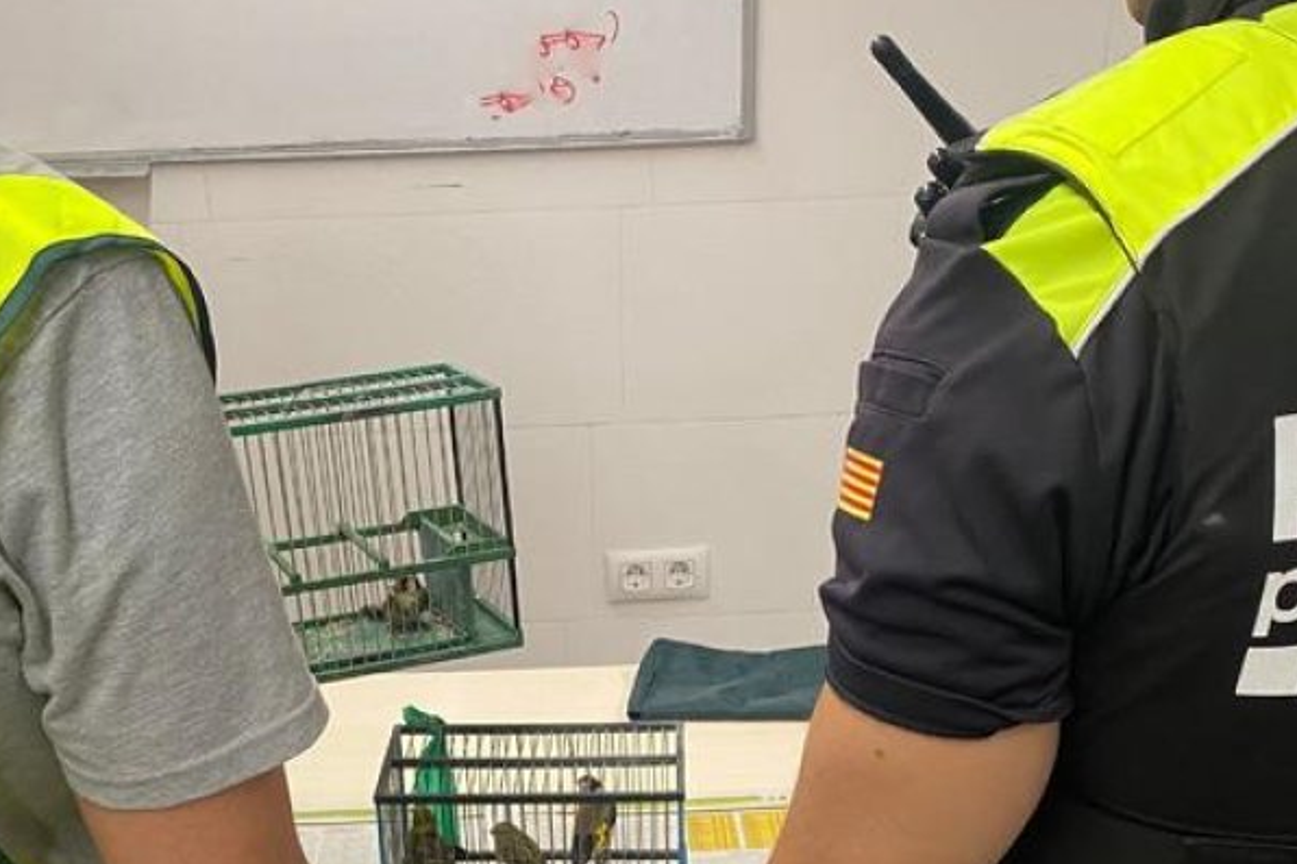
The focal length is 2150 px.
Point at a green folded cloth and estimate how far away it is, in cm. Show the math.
Location: (725, 684)
Endpoints: (634, 686), (823, 682)
Size in the image = sqrt((823 - 634)^2 + (686 - 682)^2) = 189 px
Physical size: about 17.9 cm
Distance = focal length * physical size / size in the image = 2150 * 17.9 / 189 = 203.6 cm
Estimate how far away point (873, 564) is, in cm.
107.2
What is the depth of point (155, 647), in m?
1.01
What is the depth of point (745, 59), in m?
2.93
